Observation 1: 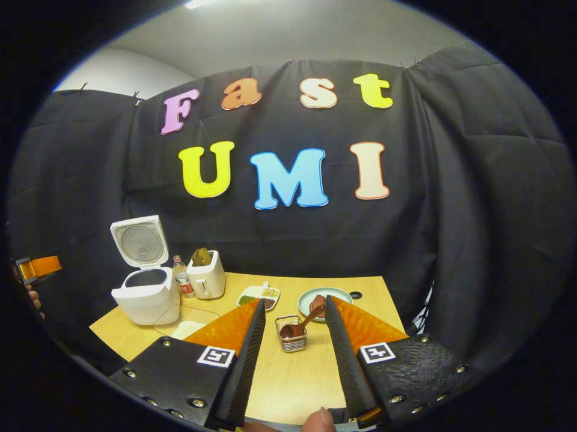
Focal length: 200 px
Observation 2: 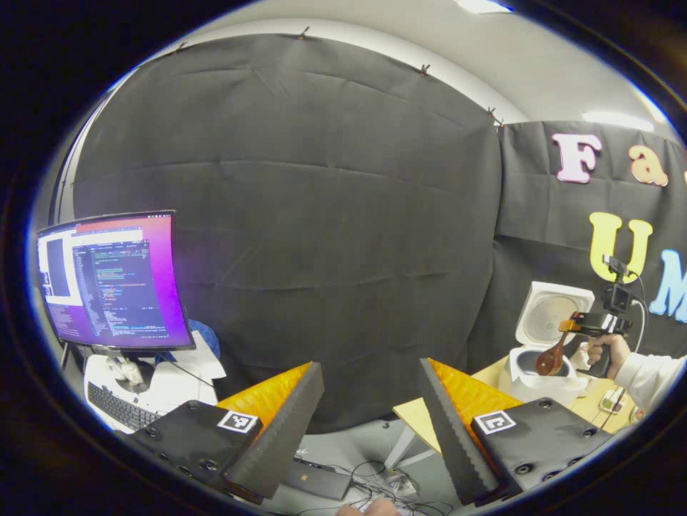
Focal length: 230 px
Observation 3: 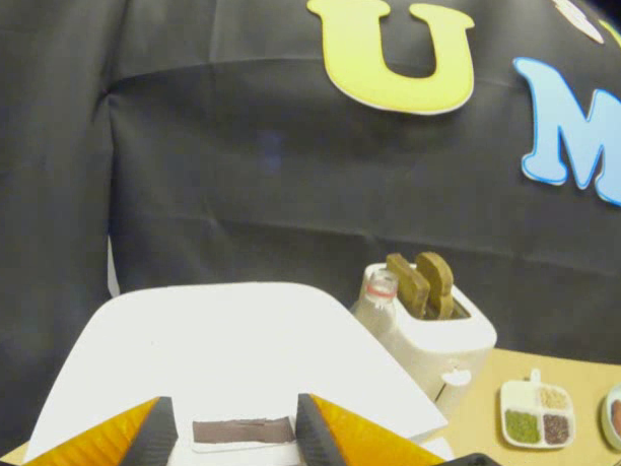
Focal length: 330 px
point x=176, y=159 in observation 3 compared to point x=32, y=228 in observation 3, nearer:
point x=32, y=228 in observation 3
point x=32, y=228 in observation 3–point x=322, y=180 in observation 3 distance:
633 millimetres
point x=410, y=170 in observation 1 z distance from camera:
767 millimetres
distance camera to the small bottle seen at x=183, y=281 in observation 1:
664 millimetres
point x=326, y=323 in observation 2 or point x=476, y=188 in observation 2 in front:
point x=326, y=323 in observation 2
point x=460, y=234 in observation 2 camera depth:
953 millimetres
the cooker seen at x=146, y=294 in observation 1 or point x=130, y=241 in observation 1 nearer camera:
the cooker seen at x=146, y=294 in observation 1
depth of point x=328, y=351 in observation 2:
815 millimetres
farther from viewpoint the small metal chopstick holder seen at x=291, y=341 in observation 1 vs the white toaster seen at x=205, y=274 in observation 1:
the white toaster
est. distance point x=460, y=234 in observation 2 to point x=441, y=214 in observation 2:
163 millimetres
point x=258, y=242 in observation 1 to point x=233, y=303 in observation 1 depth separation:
265 millimetres
